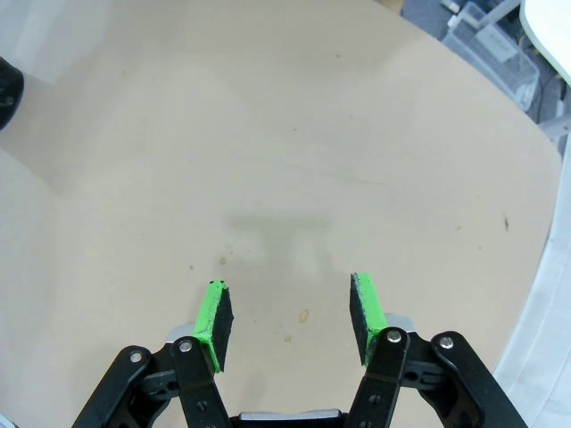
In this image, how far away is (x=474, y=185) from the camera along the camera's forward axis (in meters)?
0.278

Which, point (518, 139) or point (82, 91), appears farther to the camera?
point (518, 139)

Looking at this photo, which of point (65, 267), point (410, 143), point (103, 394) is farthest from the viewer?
point (410, 143)

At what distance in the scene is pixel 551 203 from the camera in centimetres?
29.4

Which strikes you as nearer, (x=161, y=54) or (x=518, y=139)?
(x=161, y=54)

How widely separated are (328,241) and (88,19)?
32.8 cm

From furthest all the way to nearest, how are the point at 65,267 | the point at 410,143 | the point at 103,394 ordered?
the point at 410,143, the point at 65,267, the point at 103,394

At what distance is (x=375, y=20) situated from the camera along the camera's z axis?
27.6cm

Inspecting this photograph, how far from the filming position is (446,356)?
3.44 inches

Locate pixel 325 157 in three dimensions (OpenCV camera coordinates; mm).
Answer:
(32, -52, 261)

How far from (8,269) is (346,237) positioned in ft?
1.035

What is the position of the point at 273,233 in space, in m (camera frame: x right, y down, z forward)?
(-0.010, 0.010, 0.253)

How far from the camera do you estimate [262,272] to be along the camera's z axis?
25.1cm

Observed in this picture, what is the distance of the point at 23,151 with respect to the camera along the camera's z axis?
230 millimetres

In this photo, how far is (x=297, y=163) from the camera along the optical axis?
0.258 metres

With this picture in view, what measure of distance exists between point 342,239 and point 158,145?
6.64 inches

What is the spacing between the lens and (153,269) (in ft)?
0.790

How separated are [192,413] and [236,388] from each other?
7.54 inches

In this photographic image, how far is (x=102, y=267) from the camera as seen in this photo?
0.772 feet

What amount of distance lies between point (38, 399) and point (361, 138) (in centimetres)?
40.2

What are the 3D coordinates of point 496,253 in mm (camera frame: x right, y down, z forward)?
(212, 34, 278)

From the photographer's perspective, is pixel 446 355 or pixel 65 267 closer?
pixel 446 355

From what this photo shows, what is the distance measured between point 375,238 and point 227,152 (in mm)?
139
